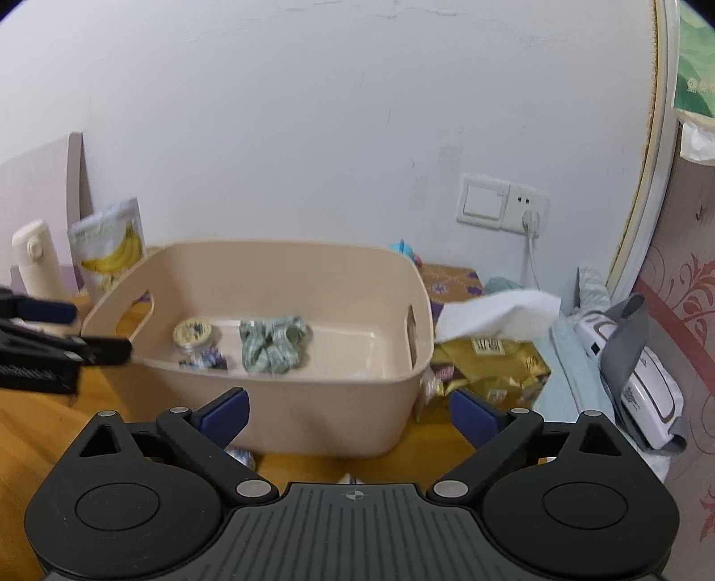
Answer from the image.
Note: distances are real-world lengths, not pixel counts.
Tell me the distance between the spot at pixel <196, 227> and the spot at pixel <518, 220>. Reply in plain English.
=> Approximately 61.6 centimeters.
Tell me the distance between the spot at pixel <300, 402> and the spot at pixel <603, 231>. Reply in plain English.
=> Approximately 67.9 centimeters.
Tell me the distance between the spot at pixel <282, 364> and the spot at pixel <82, 270>. Reply in plain English.
=> Approximately 35.2 centimeters.
Let me know the depth of the spot at pixel <300, 402>. Reply in plain English.
=> About 21.1 centimeters.
Looking at this photo, what's the depth of the spot at pixel <196, 227>? Reply in plain English.
=> Roughly 59.5 centimeters.
